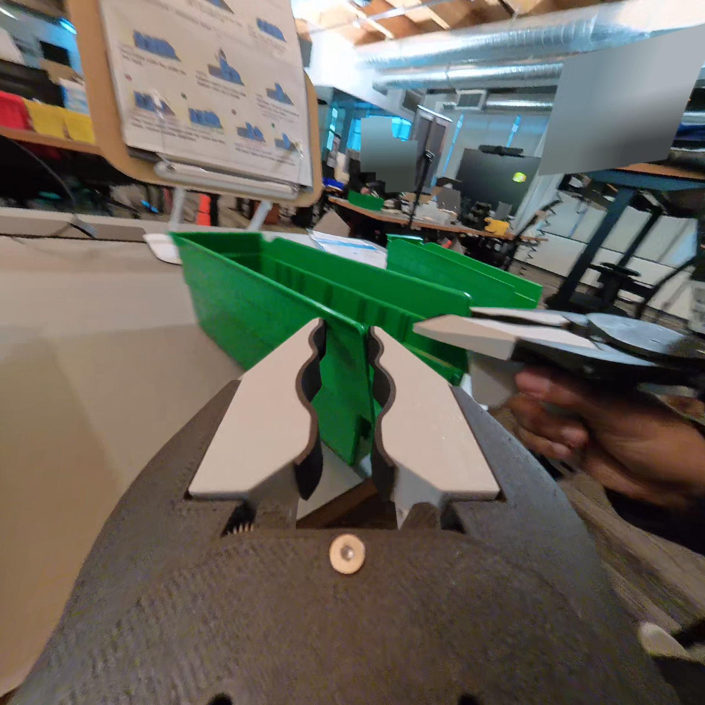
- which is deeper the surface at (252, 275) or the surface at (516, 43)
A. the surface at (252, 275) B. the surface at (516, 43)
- B
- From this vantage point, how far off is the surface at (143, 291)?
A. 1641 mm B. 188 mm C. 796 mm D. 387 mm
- D
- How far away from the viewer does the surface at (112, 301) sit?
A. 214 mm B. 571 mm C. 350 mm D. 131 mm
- C
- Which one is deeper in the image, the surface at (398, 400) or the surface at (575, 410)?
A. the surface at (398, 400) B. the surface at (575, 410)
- B
